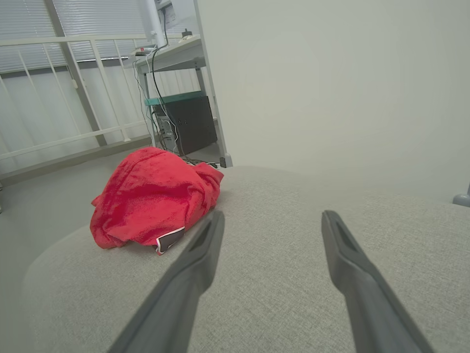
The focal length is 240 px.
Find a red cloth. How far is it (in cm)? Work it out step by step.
Location: (158, 195)
Endpoints: (141, 243), (170, 152)
Size in pixels = sqrt((170 - 141)**2 + (243 - 152)**2) = 96 px
True size ~ 14.1 cm
Distance = focal length * true size / size in pixels = 240 * 14.1 / 96 = 35.2 cm
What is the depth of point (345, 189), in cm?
42.1
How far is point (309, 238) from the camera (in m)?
0.298
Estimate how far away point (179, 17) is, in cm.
131.6
